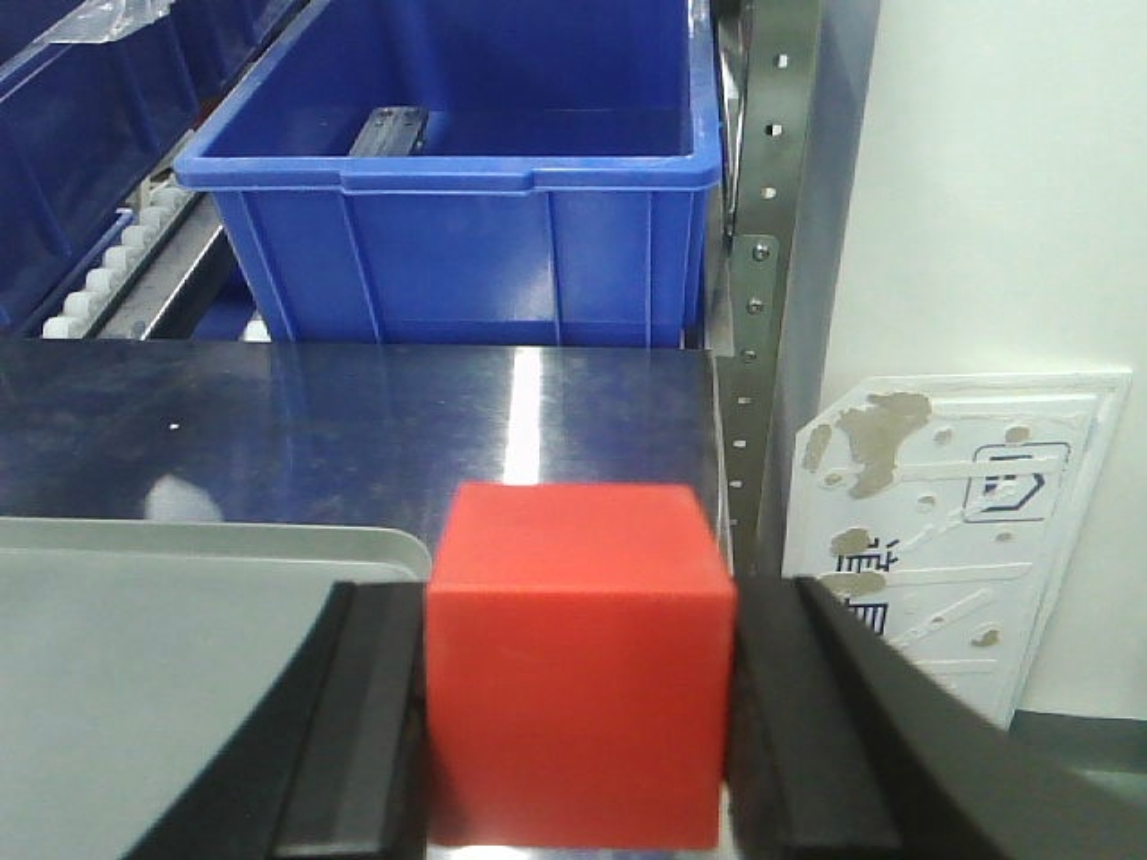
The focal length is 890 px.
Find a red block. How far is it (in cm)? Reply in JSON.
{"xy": [583, 601], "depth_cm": 9.1}
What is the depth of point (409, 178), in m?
0.56
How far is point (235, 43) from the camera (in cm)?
107.7
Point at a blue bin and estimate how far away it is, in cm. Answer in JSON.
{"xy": [543, 223], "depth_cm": 57.9}
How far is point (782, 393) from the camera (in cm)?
97.3
